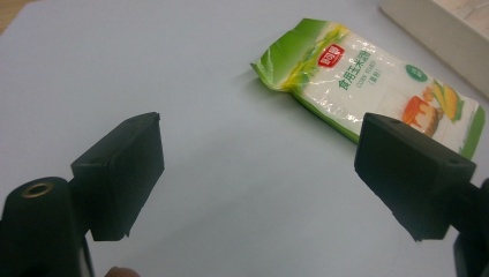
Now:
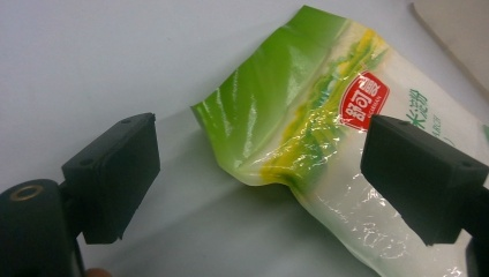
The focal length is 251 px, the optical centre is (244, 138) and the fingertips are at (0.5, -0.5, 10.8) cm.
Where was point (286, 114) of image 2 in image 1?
[292, 65]
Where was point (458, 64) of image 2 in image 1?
[411, 36]
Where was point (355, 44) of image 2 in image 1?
[329, 32]
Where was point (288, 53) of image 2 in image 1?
[293, 41]
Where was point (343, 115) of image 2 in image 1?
[318, 63]
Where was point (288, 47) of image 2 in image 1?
[293, 39]
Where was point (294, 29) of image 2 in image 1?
[297, 30]
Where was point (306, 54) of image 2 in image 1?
[302, 41]
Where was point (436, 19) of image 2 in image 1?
[393, 12]
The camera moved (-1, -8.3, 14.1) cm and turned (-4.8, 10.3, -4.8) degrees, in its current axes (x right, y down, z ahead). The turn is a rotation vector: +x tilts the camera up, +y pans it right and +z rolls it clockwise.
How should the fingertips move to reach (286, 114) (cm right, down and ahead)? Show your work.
Match in image 1: (292, 65)
Lens distortion: small
With the camera's turn undone = (292, 65) rotated by (4.8, -10.3, 4.8) degrees = (254, 46)
Shift in y = 46 - 114 = -68 px
Pixels from centre = 46 - 138 = -92 px
Depth = (focal length * move down - pixels from centre * move ahead) / shift = (251 * (-8.3) - (-92) * 14.1) / (-68) = (-2083.3 - (-1297.2)) / (-68) = -786.1 / (-68) = 11.6 cm
Right of the camera = (x - centre x) * depth / focal length = (286 - 244) * 11.6 / 251 = 1.9 cm
Down from the camera = (y - centre y) * depth / focal length = (114 - 138) * 11.6 / 251 = -1.1 cm
Offset = (right, down, depth) - fingertips = (1.9, -1.1, 11.6) - (0.5, -0.5, 10.8) = (1.4, -0.6, 0.8) cm
Would the fingertips close on that exact spot? maybe
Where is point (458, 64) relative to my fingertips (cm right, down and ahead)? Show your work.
Match in image 1: (411, 36)
Lens distortion: small
With the camera's turn undone = (411, 36) rotated by (4.8, -10.3, 4.8) degrees = (365, 34)
Shift in x = 365 - 458 = -93 px
Pixels from centre = 365 - 244 = 121 px
Depth = (focal length * move right - pixels from centre * move ahead) / shift = (251 * (-1) - 121 * 14.1) / (-93) = (-251 - 1706.1) / (-93) = -1957.1 / (-93) = 21.0 cm
Right of the camera ~ 18.1 cm
Down from the camera ~ -6.3 cm
Offset = (right, down, depth) - fingertips = (18.1, -6.3, 21.0) - (0.5, -0.5, 10.8) = (17.6, -5.8, 10.2) cm
Would the fingertips close on that exact spot? no
